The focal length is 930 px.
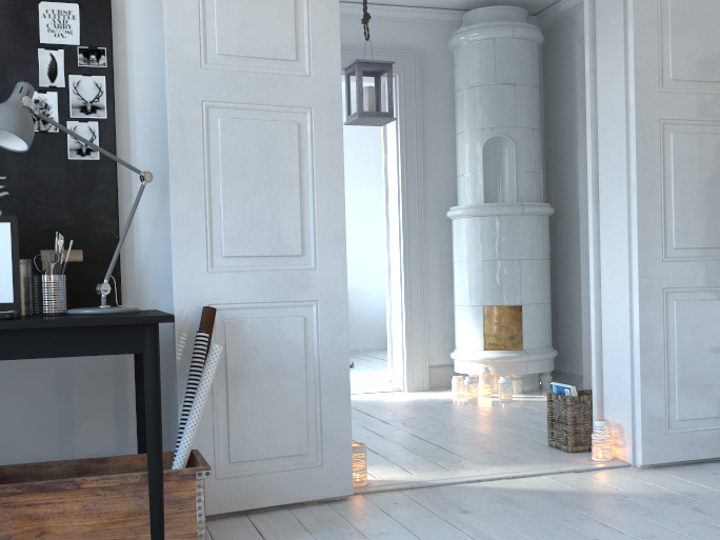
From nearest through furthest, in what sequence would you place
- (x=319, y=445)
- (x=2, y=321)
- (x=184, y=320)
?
(x=2, y=321) < (x=184, y=320) < (x=319, y=445)

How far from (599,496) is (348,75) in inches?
109

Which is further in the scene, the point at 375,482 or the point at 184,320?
the point at 375,482

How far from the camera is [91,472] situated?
10.0 feet

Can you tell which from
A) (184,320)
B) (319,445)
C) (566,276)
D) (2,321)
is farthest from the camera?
(566,276)

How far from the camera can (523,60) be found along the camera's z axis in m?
6.58

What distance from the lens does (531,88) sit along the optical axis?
6618 mm

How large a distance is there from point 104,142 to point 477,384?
11.7 feet

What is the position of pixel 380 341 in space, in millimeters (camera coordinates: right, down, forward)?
(244, 848, 11020)

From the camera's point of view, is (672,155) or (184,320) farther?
(672,155)

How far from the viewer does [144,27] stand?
3.43m

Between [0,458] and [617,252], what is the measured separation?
2620 mm

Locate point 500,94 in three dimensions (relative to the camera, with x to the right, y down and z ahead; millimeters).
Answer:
(983, -1227, 6544)

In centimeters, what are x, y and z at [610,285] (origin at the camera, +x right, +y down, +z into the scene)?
(112, 7, 414)

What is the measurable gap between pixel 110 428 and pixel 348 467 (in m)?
0.89

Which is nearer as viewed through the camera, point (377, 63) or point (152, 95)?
point (152, 95)

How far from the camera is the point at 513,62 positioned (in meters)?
6.55

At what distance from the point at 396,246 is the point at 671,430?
3295mm

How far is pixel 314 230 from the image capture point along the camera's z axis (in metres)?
3.50

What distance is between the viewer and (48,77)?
10.7 ft

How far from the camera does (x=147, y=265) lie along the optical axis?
3414 mm

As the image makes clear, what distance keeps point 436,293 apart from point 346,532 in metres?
3.99

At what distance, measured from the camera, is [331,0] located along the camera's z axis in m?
3.55
